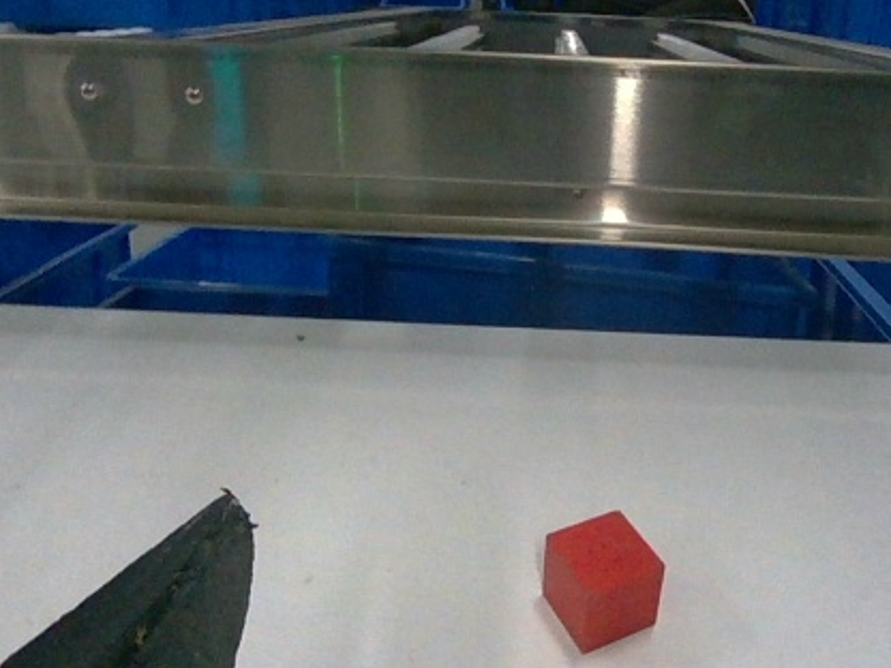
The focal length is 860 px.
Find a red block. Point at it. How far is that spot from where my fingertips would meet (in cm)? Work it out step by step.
Where the fingertips would meet: pixel (606, 536), depth ≈ 10.1 cm
Red block: pixel (602, 574), depth ≈ 32.5 cm
Ahead = object depth - fingertip depth = 32.5 - 10.1 = 22.4 cm
Right of the fingertips ≈ 1.9 cm
Down from the fingertips ≈ 6.5 cm
Straight-line distance = sqrt(ahead^2 + right^2 + down^2) = sqrt(22.4^2 + 1.9^2 + 6.5^2) = 23.4 cm
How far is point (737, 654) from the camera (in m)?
0.343
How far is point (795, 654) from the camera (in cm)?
34.4
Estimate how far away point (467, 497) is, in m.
0.417
